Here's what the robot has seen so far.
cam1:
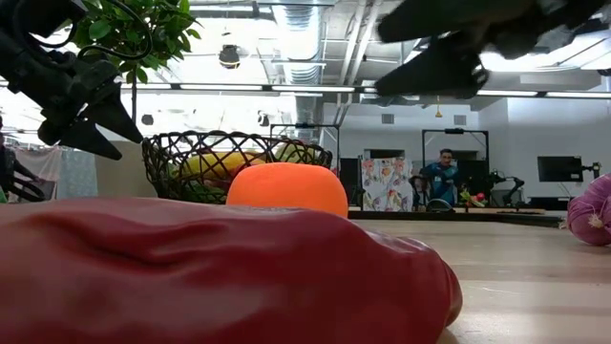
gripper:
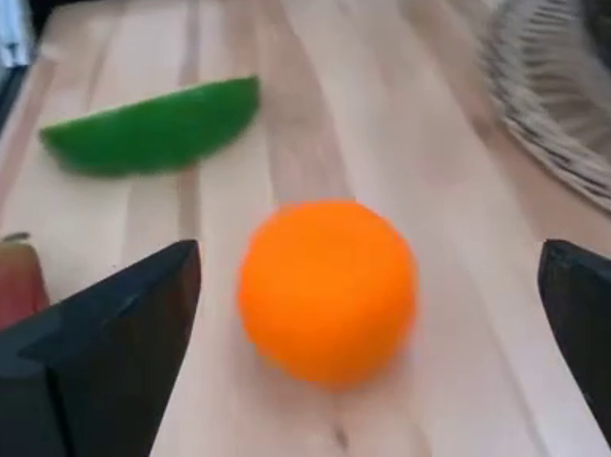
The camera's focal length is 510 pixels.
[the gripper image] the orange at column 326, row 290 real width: 7.2 centimetres.
